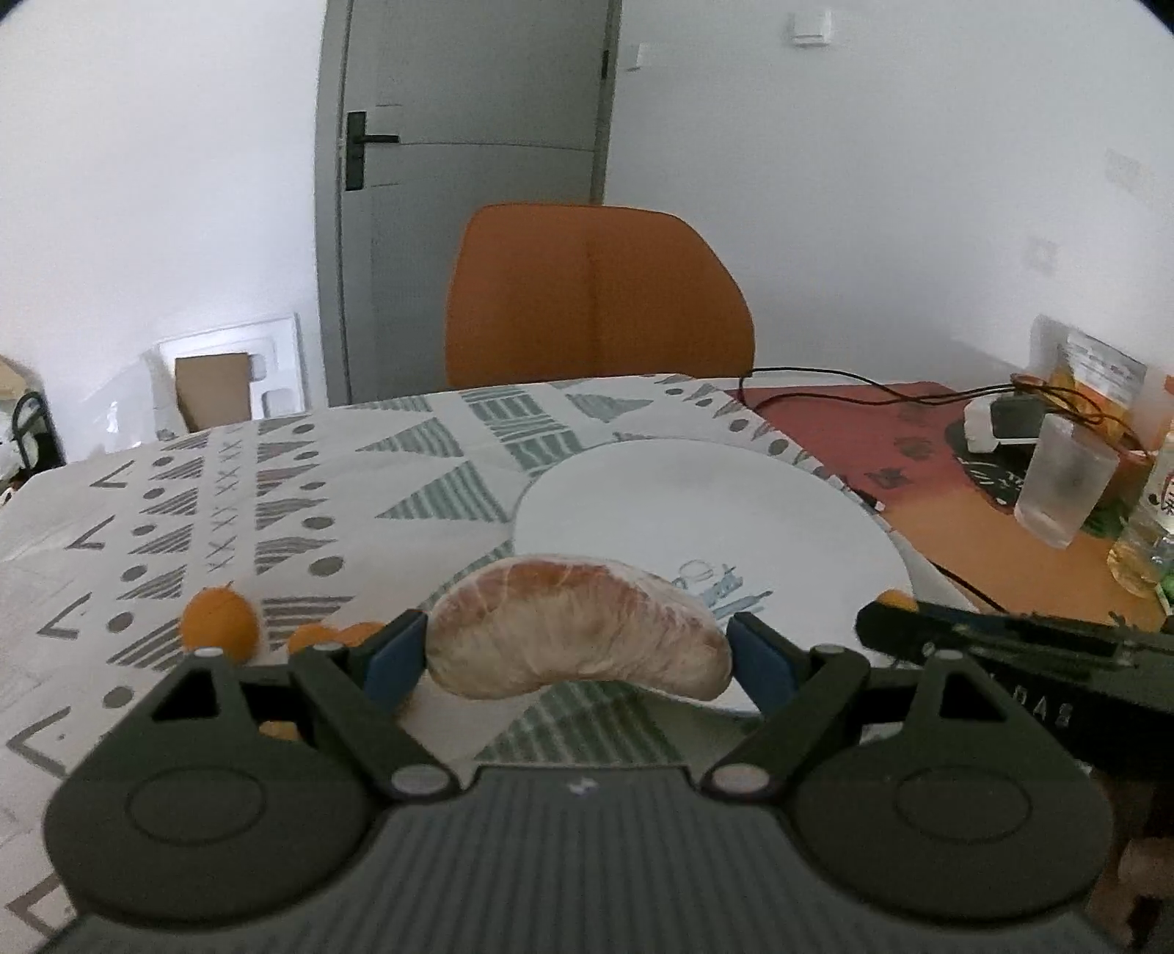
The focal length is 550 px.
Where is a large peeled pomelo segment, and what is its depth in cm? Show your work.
Location: (580, 635)
Endpoints: (578, 681), (579, 557)
Span in the image = √((579 - 578)² + (681 - 557)²) = 124 px
Actual span ≈ 3.1 cm
Distance = focal length · actual span / span in the image = 550 · 3.1 / 124 = 13.8 cm
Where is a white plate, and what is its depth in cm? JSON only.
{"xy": [704, 506], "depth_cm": 31.8}
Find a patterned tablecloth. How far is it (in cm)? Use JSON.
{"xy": [293, 498], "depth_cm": 30.6}
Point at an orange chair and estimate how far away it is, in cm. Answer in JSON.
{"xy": [599, 294], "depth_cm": 74.5}
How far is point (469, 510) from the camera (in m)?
0.31
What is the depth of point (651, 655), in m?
0.13
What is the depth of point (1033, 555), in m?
0.33
